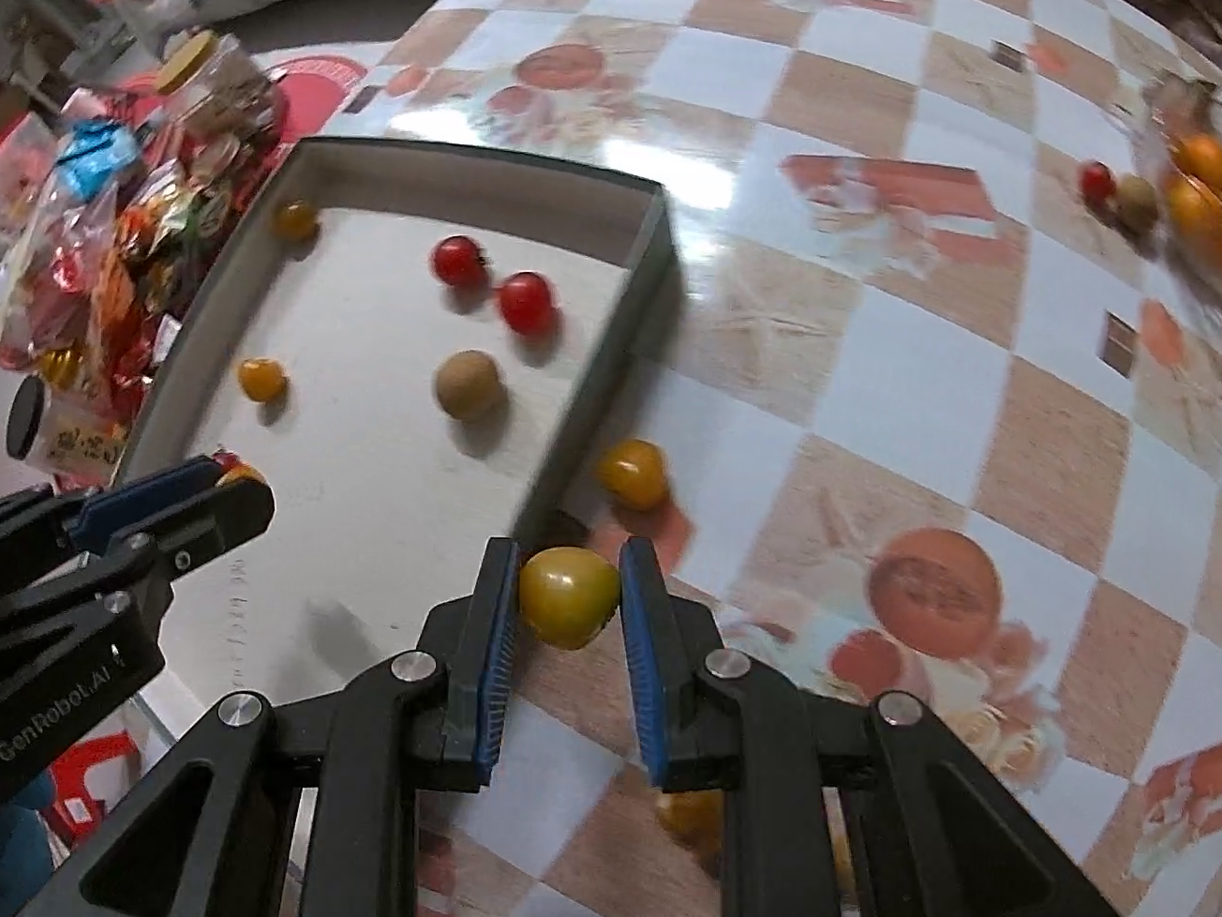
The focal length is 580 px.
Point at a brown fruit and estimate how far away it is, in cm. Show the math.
Location: (468, 383)
Edge pixels: (438, 402), (497, 368)
Span in the image = √((497 − 438)² + (402 − 368)²) = 68 px
Real span ≈ 2.4 cm
Depth = focal length × real span ÷ span in the image = 580 × 2.4 ÷ 68 = 20.5 cm
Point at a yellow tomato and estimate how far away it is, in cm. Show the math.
Location: (567, 585)
Edge pixels: (524, 565), (607, 623)
Span in the image = √((607 − 524)² + (623 − 565)²) = 101 px
Real span ≈ 2.0 cm
Depth = focal length × real span ÷ span in the image = 580 × 2.0 ÷ 101 = 11.5 cm
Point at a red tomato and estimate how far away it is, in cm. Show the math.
Location: (525, 297)
Edge pixels: (526, 271), (526, 335)
Span in the image = 335 − 271 = 64 px
Real span ≈ 2.4 cm
Depth = focal length × real span ÷ span in the image = 580 × 2.4 ÷ 64 = 21.8 cm
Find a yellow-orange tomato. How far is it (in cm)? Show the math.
Location: (634, 475)
Edge pixels: (613, 447), (661, 502)
Span in the image = √((661 − 613)² + (502 − 447)²) = 73 px
Real span ≈ 2.4 cm
Depth = focal length × real span ÷ span in the image = 580 × 2.4 ÷ 73 = 19.1 cm
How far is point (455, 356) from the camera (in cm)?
20.5
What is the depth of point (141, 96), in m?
0.645
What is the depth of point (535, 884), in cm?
15.8
